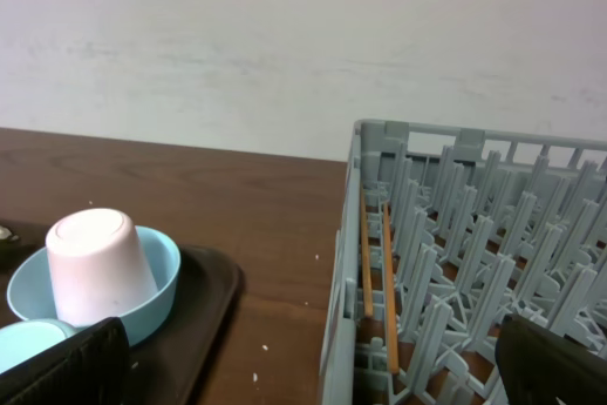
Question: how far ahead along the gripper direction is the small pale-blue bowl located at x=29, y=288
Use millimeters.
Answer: Estimated 155 millimeters.

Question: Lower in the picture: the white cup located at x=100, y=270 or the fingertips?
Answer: In the picture, the fingertips appear lower than the white cup located at x=100, y=270.

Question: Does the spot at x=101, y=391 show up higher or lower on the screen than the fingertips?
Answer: In the picture, the spot at x=101, y=391 appears lower than the fingertips.

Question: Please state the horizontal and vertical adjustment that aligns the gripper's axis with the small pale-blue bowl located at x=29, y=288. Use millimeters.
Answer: It's 203 millimeters to the left and 97 millimeters down in the gripper's frame.

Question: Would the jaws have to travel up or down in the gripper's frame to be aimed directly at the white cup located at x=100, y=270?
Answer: To aim directly at the white cup located at x=100, y=270, the end effector must shift, in its own frame, down.

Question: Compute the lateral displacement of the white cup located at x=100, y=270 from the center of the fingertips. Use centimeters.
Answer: 13.6 centimeters to the left or so.

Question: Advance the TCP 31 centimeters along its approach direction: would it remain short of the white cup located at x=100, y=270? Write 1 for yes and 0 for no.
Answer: 0

